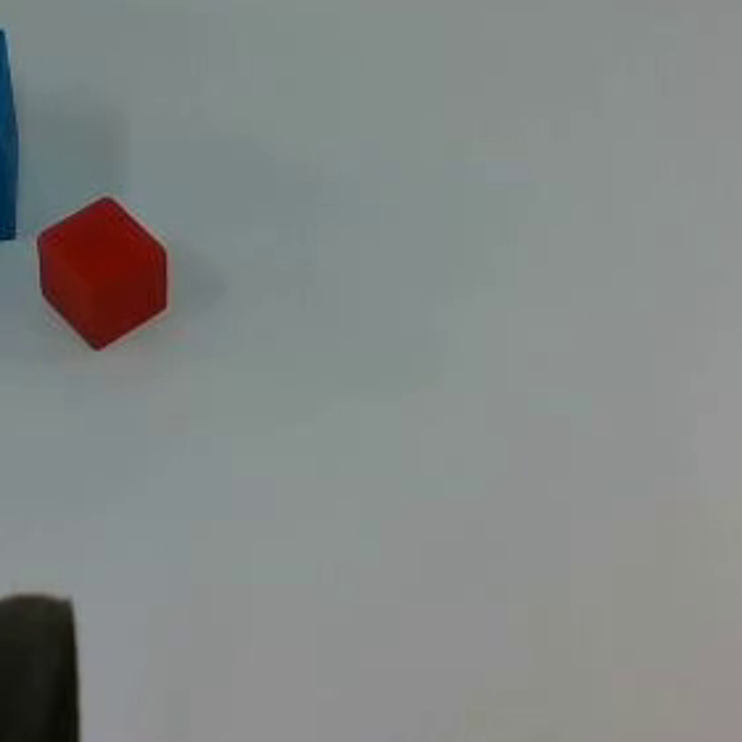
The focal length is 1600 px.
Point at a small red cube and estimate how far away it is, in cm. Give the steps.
Location: (104, 262)
Opposite edges: (70, 217), (136, 322)
Size in the image = sqrt((136 - 70)^2 + (322 - 217)^2) = 124 px
Physical size ≈ 3.8 cm
Distance = focal length * physical size / size in the image = 1600 * 3.8 / 124 = 49.0 cm
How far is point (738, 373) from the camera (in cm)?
47.3
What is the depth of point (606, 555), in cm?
43.6
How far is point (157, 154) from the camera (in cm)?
54.6
